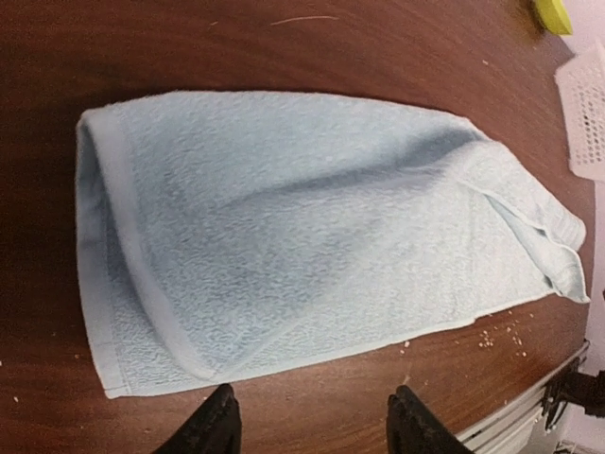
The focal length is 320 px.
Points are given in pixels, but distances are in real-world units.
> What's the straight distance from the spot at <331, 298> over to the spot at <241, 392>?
8.0cm
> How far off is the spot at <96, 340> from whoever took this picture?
13.0cm
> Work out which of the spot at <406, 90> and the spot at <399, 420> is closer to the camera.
the spot at <399, 420>
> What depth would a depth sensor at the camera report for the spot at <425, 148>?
21.4cm
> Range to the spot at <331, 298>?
19.3cm
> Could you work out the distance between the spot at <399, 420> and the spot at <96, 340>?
14.3cm
